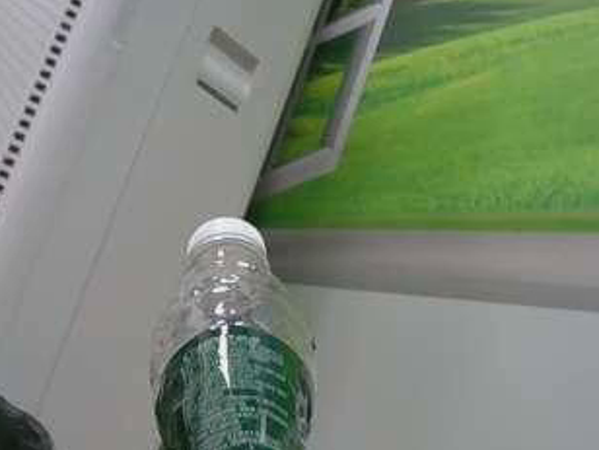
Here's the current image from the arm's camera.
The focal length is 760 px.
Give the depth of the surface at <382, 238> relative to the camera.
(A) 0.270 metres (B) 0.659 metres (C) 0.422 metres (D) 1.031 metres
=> D
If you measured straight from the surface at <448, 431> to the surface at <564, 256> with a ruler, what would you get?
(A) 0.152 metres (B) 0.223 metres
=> B
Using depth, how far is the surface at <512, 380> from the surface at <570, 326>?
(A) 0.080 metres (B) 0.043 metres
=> A
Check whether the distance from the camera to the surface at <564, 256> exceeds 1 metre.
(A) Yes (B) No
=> B
